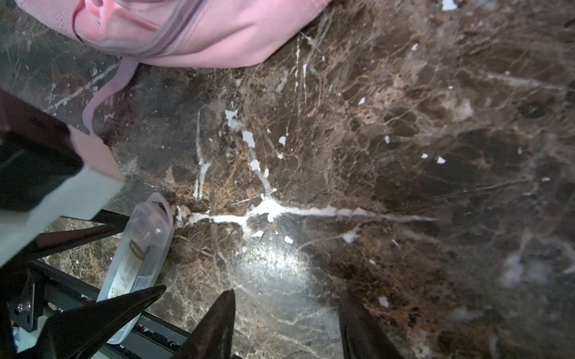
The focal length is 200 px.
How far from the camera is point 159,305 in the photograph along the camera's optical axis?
0.189m

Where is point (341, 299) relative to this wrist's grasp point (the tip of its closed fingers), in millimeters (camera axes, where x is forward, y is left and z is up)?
(2, -28, 0)

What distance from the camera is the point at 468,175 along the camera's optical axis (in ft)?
0.348

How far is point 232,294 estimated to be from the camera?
0.097 metres

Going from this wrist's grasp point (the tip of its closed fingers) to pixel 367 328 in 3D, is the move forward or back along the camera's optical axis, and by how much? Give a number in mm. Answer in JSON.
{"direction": "back", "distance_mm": 25}

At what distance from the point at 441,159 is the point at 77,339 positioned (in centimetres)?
21.1

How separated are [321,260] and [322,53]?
0.129 meters

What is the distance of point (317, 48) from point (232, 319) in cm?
15.6

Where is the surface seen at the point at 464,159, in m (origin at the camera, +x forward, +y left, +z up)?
(0.107, -0.095, 0.013)

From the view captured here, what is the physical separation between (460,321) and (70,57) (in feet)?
1.439

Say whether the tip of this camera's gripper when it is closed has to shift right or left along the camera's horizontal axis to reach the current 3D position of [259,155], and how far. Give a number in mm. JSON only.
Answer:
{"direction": "left", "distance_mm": 19}

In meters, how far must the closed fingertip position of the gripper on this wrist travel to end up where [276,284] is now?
0.054

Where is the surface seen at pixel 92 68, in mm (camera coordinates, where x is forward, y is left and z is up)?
(230, 220, 126)

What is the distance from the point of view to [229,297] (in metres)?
0.087

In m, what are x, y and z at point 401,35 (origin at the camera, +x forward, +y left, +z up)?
(0.118, -0.068, 0.083)

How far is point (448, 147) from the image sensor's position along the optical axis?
0.109 metres

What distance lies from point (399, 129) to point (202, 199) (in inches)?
6.02

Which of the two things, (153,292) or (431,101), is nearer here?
(431,101)

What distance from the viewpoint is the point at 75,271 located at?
0.241m

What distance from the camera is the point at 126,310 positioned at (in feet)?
0.432

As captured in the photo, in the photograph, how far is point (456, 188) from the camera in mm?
108

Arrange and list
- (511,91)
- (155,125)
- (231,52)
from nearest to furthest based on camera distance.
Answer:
(511,91), (231,52), (155,125)

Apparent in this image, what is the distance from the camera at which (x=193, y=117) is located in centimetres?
17.5

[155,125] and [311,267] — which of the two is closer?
[311,267]

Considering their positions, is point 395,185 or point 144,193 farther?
point 144,193

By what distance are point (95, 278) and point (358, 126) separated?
0.309 m

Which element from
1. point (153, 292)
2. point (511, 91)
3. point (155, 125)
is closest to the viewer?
point (511, 91)
